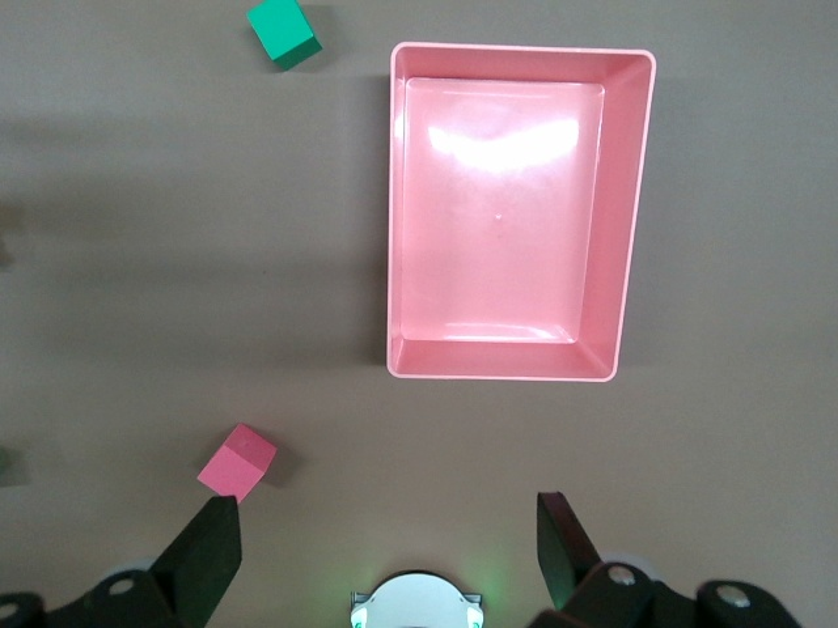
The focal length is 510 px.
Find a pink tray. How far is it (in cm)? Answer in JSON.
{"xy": [519, 143], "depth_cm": 56.5}
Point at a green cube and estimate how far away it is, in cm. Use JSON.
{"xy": [280, 25], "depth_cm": 49.0}
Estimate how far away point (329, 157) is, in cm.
57.0
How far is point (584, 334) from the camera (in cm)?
60.5
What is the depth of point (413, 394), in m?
0.644
